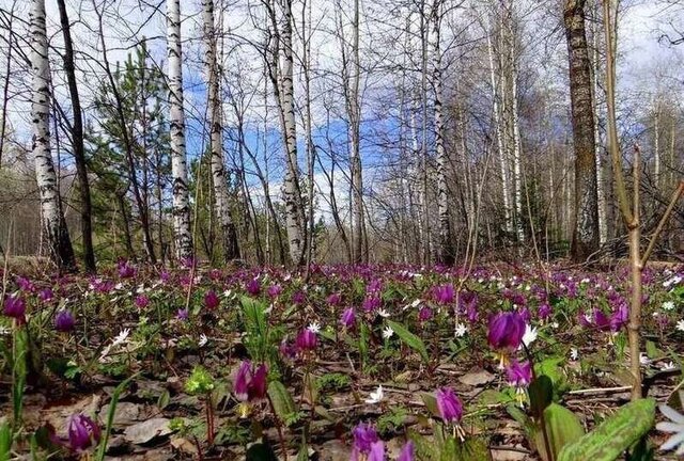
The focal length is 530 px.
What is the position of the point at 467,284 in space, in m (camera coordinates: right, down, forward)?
(1.10, 0.47, 4.65)

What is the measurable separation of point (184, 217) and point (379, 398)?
813 centimetres

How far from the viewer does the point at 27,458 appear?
3.35ft

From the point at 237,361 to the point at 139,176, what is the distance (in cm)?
1786

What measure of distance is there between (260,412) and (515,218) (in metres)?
12.0

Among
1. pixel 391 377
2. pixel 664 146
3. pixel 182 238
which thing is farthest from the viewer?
pixel 664 146

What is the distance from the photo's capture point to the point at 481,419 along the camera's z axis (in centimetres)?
143

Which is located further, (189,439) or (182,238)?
(182,238)

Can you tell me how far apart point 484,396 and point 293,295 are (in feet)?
7.09

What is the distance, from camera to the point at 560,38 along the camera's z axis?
10.2 metres

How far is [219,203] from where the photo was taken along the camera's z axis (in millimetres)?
12344

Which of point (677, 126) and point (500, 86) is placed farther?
point (677, 126)

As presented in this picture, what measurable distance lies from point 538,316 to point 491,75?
58.7ft

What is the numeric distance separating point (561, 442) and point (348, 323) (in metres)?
1.23

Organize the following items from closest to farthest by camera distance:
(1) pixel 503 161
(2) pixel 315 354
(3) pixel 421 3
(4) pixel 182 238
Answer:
(2) pixel 315 354, (4) pixel 182 238, (3) pixel 421 3, (1) pixel 503 161

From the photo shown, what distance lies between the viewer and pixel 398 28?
12758mm

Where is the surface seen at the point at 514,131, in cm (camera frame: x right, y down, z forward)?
(544, -312, 1670)

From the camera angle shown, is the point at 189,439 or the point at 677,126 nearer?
the point at 189,439

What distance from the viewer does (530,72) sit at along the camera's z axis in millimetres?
20984

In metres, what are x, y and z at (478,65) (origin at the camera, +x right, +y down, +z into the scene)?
(5.01, -6.07, 19.48)

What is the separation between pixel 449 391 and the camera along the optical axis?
99 centimetres

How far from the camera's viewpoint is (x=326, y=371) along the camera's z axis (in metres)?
2.16

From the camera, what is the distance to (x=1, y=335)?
2.15m
